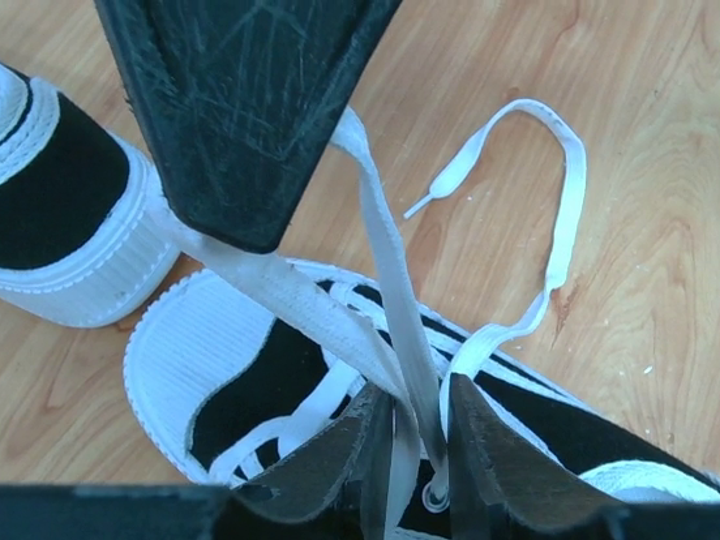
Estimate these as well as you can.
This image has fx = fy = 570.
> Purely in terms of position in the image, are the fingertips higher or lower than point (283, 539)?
Higher
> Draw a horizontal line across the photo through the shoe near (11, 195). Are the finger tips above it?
No
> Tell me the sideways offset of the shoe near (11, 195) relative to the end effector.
127 millimetres left
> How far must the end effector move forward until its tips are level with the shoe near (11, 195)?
About 58 millimetres
